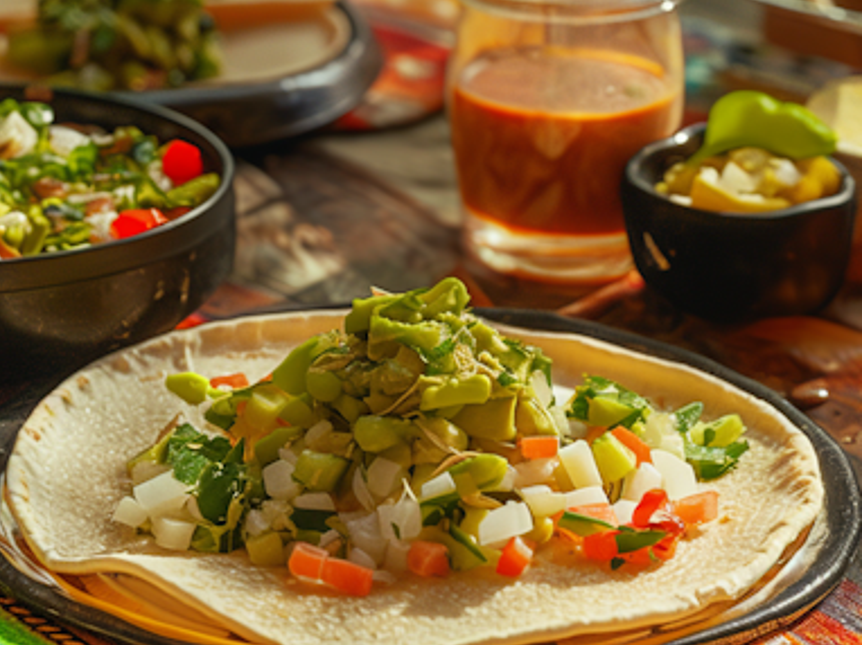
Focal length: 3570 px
So which is further, the flour tortilla on plate near (x=396, y=612) or the dark plate with greens near (x=138, y=46)?
Answer: dark plate with greens
what is distance of the round ceramic plate near (x=204, y=104) to the camera
Use cm. Just the number.
Answer: 120
The flour tortilla on plate near (x=396, y=612) is how far from the dark plate with greens near (x=138, y=46) (cm)? Just the number.
Answer: 34
